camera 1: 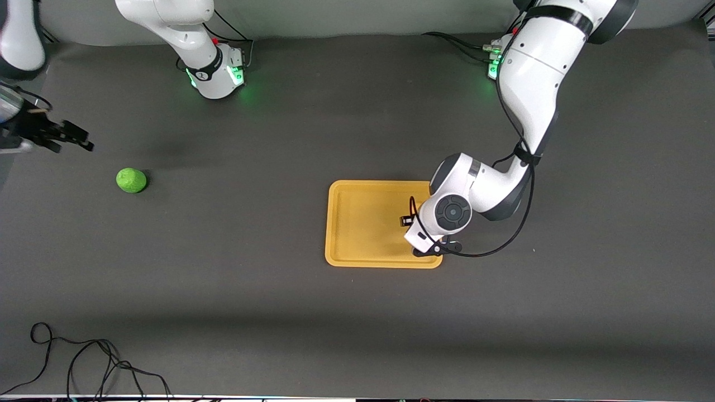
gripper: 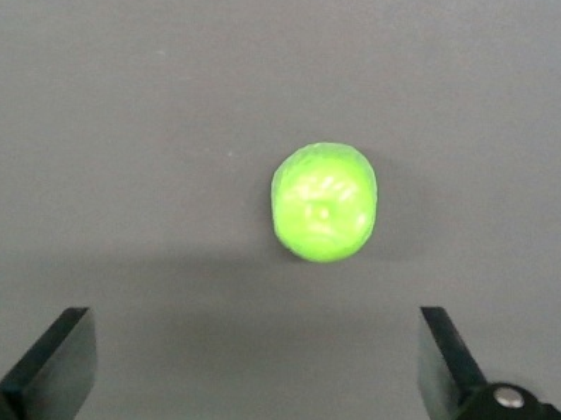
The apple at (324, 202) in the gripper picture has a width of 63 mm.
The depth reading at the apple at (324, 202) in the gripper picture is 316 mm.
